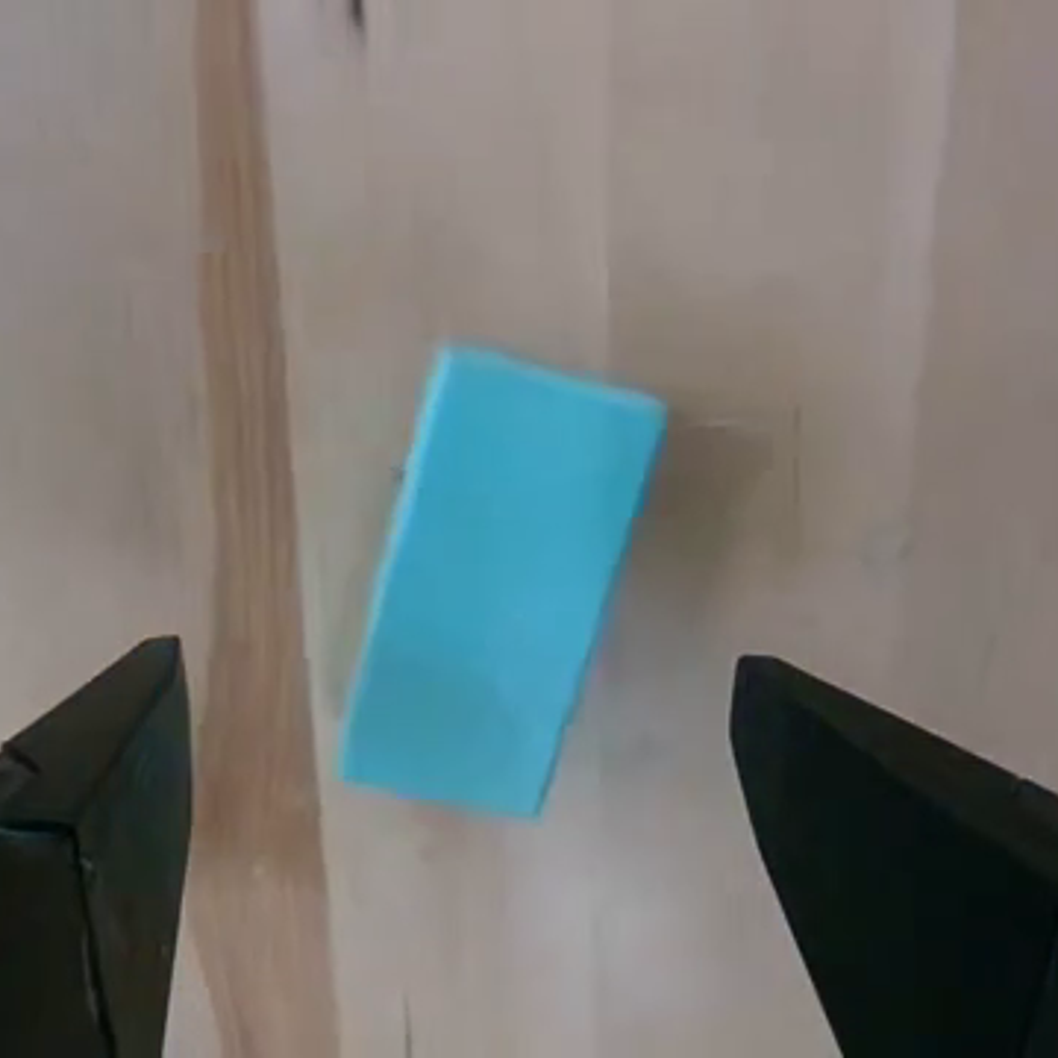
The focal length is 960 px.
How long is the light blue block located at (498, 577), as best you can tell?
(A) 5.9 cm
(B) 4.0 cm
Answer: A
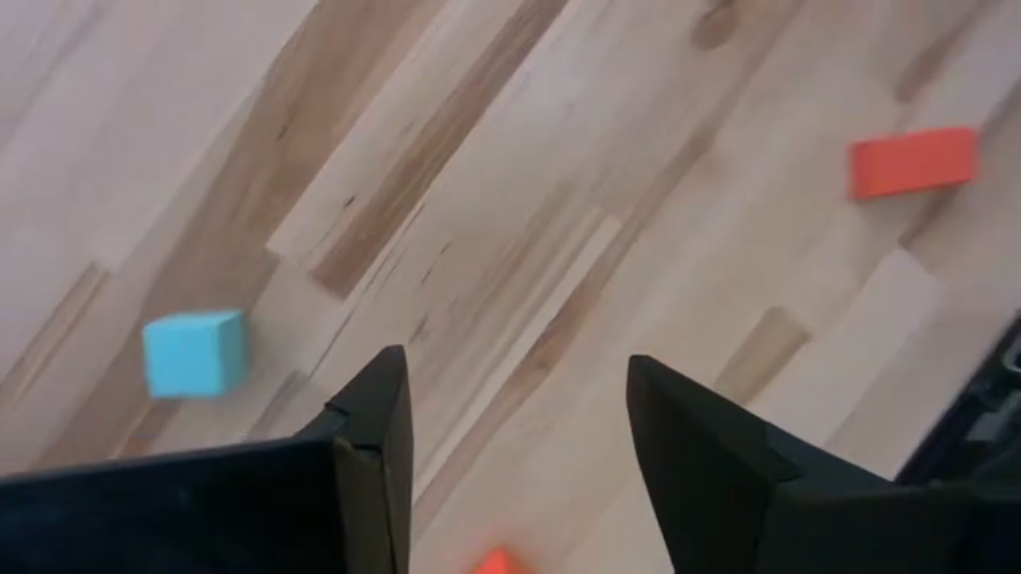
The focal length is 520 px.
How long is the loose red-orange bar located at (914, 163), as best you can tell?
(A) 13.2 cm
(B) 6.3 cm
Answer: B
